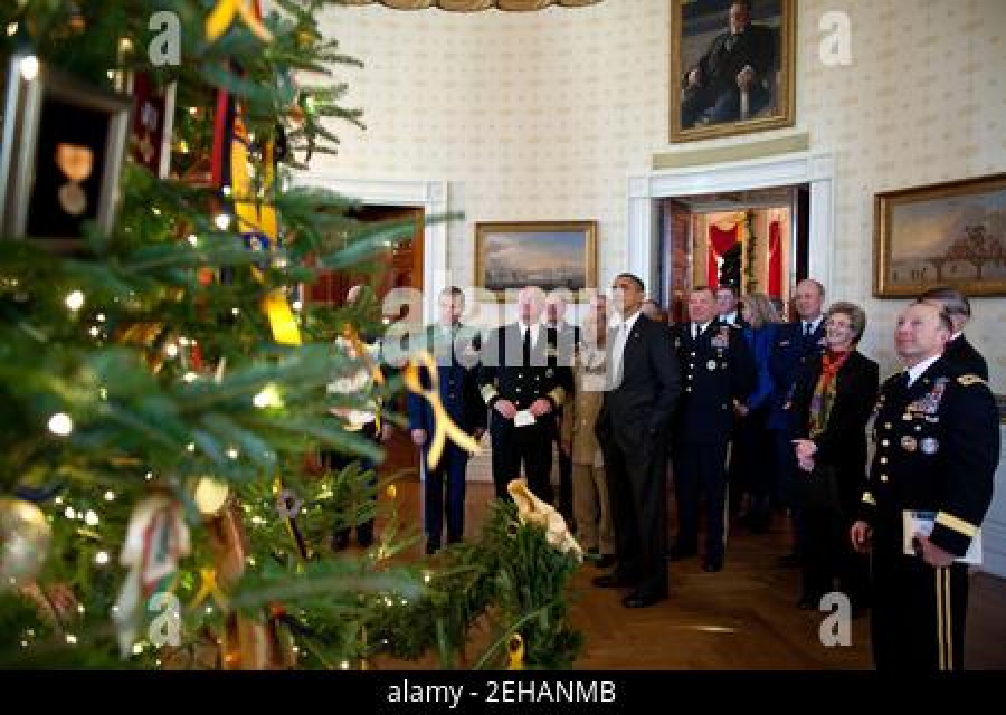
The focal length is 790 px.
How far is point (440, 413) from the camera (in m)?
1.214
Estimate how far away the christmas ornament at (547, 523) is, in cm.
204.7
